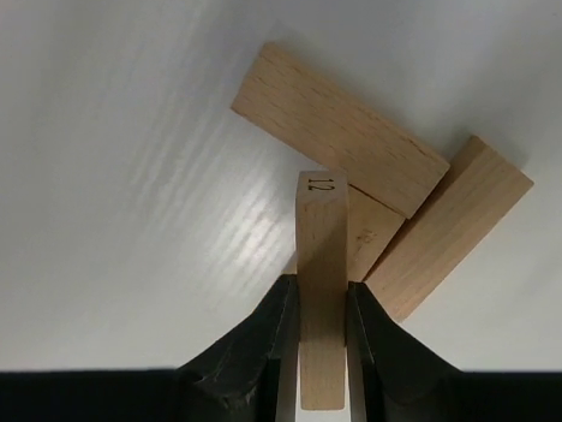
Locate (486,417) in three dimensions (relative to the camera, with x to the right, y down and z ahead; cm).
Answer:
(1.4, 1.4, 3.0)

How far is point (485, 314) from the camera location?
19.4 cm

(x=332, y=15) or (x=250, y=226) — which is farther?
(x=250, y=226)

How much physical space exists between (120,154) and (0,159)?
0.046 metres

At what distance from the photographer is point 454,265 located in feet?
0.567

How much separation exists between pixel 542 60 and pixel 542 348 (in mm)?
124

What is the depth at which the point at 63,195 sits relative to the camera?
19.1 cm

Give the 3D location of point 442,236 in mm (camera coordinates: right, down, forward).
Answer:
(59, 9, 169)

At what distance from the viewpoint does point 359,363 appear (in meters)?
0.083

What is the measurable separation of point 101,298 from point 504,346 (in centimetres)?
17.8

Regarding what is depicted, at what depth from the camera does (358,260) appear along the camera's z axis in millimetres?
176

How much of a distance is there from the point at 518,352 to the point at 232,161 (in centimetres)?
15.0

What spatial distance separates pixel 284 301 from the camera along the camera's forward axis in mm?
123

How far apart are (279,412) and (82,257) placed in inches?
6.04

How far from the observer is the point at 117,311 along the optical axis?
210 mm

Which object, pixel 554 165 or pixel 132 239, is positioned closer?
pixel 554 165

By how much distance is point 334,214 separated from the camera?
125mm

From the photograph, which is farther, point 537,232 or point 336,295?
point 537,232

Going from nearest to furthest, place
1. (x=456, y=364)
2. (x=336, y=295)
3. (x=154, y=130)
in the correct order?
(x=336, y=295) < (x=154, y=130) < (x=456, y=364)

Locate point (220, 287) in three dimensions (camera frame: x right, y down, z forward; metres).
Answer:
(-0.025, 0.033, 0.201)

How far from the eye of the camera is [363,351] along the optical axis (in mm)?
90

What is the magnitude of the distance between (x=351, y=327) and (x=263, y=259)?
9.4 cm

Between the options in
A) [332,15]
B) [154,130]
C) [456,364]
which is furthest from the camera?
[456,364]
